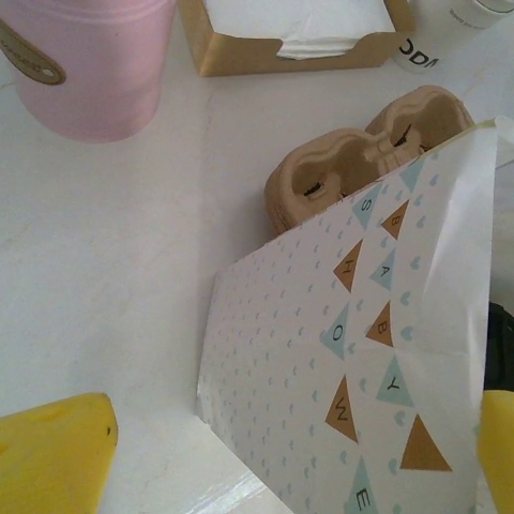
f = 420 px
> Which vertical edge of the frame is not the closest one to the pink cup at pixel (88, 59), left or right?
right
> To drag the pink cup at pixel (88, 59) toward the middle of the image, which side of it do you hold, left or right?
right
